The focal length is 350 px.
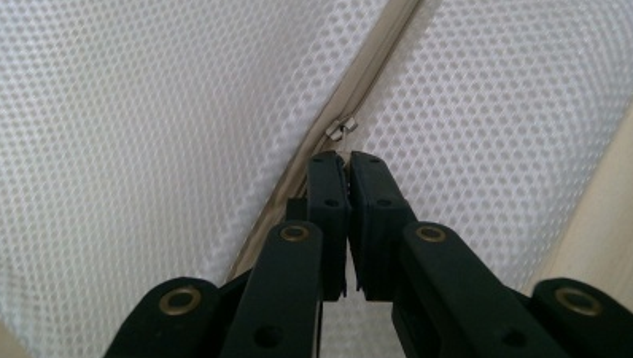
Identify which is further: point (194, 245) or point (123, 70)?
point (123, 70)

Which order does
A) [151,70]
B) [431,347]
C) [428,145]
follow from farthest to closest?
[151,70] > [428,145] > [431,347]

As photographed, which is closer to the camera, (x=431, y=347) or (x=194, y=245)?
(x=431, y=347)

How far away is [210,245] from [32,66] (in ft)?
0.394

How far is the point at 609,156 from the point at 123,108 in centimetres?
19.6

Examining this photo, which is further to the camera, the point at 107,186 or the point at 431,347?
the point at 107,186

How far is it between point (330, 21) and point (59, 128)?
4.77 inches

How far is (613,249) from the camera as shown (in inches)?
5.01

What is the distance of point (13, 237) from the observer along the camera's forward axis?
5.67 inches

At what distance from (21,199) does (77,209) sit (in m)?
0.028

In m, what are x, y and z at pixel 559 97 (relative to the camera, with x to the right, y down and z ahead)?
(0.090, -0.030, 0.126)

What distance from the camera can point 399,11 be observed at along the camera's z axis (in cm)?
11.6

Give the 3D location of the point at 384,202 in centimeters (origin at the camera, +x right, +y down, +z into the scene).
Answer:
(1.5, 0.5, 7.4)

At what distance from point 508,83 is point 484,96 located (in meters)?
0.013

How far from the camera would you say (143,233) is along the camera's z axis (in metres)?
0.126

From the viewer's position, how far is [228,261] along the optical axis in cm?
11.2

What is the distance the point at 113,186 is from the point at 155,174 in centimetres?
1.9

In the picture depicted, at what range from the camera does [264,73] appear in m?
0.121

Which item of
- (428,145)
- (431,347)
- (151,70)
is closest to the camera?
(431,347)

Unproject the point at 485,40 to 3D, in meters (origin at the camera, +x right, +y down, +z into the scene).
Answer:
(0.064, -0.053, 0.130)

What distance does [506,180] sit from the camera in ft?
0.392

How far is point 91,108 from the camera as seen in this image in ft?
0.466

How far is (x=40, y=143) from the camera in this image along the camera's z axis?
0.478 ft
